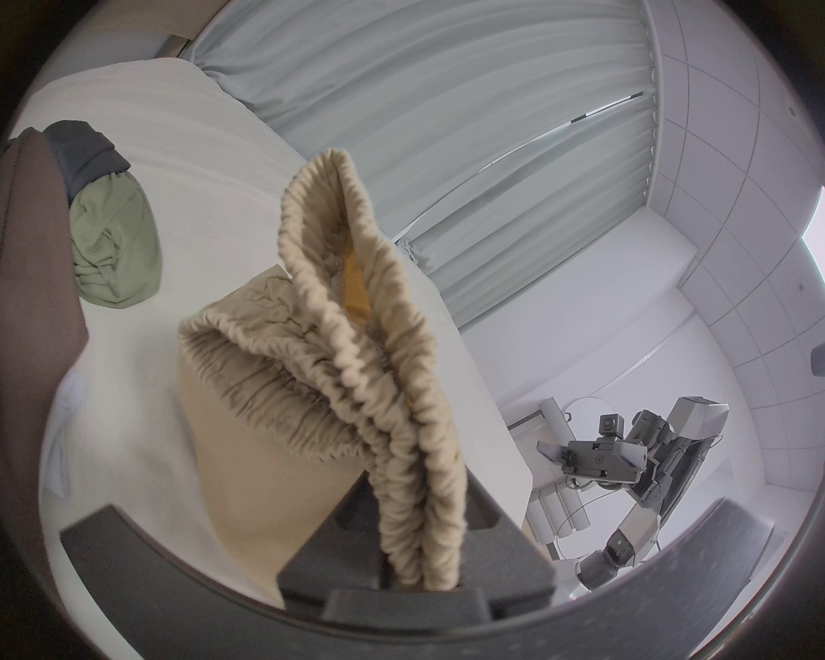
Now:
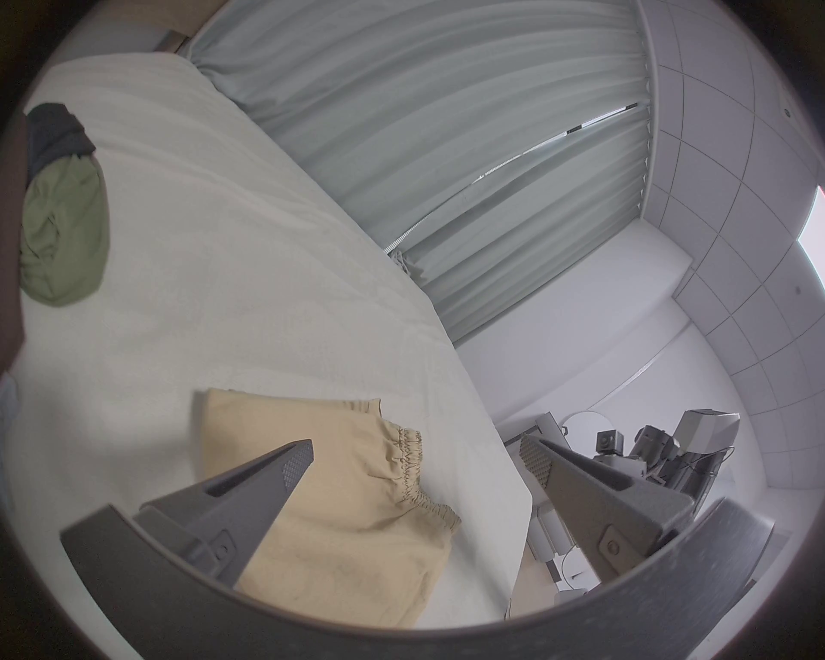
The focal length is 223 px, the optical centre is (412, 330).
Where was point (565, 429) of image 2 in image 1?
[568, 415]
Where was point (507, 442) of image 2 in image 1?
[511, 426]
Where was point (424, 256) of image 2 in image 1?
[430, 244]
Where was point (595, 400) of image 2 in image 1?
[598, 387]
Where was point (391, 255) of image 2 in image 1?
[398, 244]
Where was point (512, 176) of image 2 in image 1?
[516, 165]
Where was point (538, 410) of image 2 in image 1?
[541, 395]
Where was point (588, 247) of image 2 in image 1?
[593, 235]
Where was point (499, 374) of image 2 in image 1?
[504, 360]
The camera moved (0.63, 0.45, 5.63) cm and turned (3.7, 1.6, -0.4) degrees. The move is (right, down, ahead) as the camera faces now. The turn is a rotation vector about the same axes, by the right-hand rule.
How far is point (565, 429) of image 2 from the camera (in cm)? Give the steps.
In image 1: (568, 415)
Lens distortion: too large to triangulate
Depth by eye ≈ 200.2 cm
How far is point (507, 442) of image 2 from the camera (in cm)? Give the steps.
In image 1: (511, 426)
Lens distortion: too large to triangulate
Depth by eye ≈ 212.2 cm
